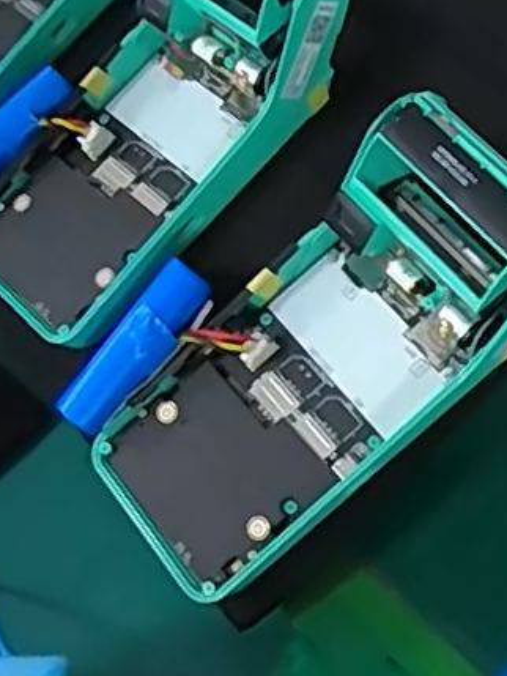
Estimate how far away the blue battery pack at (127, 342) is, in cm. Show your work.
Edge pixels: (196, 274), (75, 427)
Actual size ≈ 6.7 cm
Size in pixels = √((196 − 75)² + (427 − 274)²) = 195 px
Focal length ≈ 890 px
Depth = focal length × actual size / size in pixels = 890 × 6.7 / 195 = 30.6 cm
